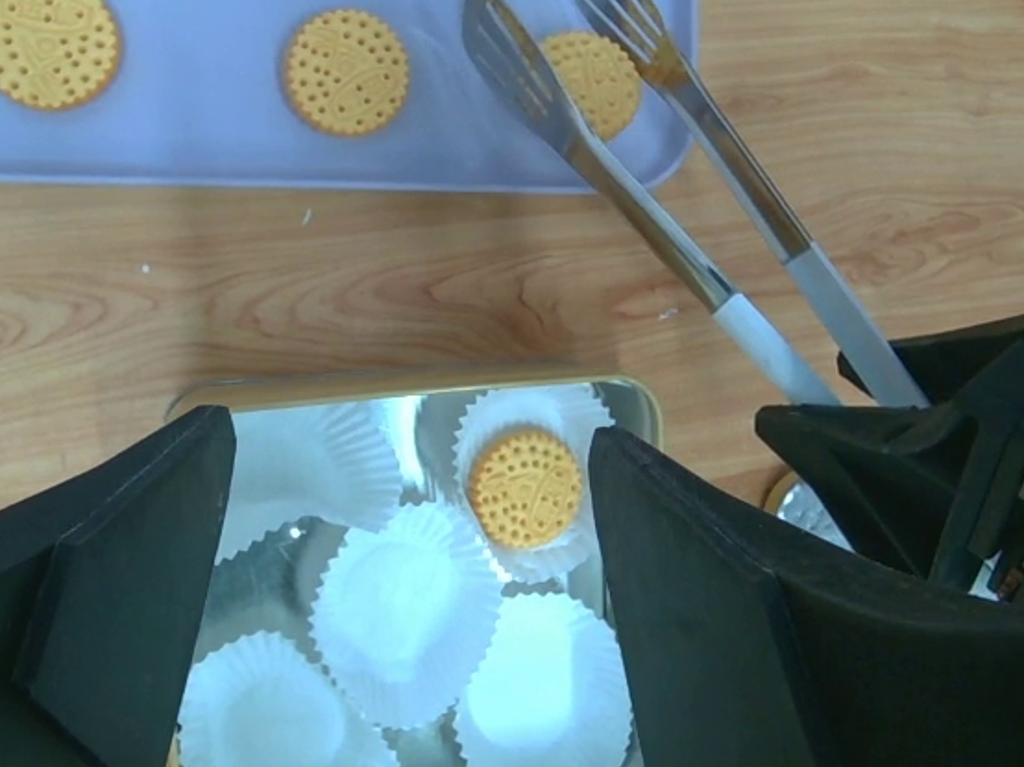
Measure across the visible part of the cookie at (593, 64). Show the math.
Real size ≈ 4.4 cm
Endpoints: (573, 31), (630, 122)
Apparent size = sqrt((630 - 573)^2 + (122 - 31)^2) = 107 px
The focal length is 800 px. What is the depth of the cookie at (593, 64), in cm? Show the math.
Depth = focal length * real size / apparent size = 800 * 4.4 / 107 = 32.9 cm
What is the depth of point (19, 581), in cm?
7.2
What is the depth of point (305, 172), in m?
0.311
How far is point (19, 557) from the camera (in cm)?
7.8
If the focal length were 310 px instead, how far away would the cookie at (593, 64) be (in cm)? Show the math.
Depth = focal length * real size / apparent size = 310 * 4.4 / 107 = 12.7 cm
